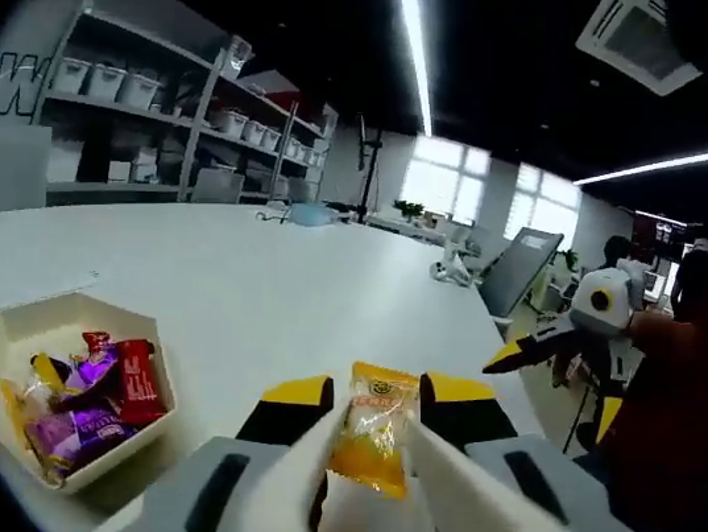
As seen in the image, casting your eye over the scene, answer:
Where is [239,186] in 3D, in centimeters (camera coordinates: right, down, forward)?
(-104.7, -70.0, 230.4)

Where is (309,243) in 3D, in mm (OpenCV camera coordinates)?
(-139, -69, 856)

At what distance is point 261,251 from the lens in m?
0.635

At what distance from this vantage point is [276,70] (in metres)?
3.144

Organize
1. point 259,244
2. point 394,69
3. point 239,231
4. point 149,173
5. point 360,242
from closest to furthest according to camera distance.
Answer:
point 259,244 < point 239,231 < point 360,242 < point 149,173 < point 394,69

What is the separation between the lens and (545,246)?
0.788 metres

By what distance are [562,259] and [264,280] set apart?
4.040 m

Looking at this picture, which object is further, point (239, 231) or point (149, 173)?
point (149, 173)

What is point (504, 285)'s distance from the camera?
0.923 meters

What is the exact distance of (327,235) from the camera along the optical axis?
1.086 m

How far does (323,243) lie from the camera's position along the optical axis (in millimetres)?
911

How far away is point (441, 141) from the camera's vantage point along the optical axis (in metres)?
5.025

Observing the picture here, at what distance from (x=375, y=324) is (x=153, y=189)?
7.139ft

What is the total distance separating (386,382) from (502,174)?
5827 millimetres

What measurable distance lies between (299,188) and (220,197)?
47.22 inches

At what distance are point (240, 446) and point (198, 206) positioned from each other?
46.01 inches

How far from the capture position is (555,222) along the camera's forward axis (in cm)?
457.5

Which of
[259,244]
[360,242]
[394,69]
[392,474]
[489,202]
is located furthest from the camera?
[489,202]

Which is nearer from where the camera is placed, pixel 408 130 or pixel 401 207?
pixel 401 207

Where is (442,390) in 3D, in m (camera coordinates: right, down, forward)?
(0.030, 0.044, 0.088)

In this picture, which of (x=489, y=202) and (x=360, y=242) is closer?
(x=360, y=242)

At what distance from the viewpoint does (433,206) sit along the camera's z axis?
5.244 metres

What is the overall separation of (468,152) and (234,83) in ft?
14.948
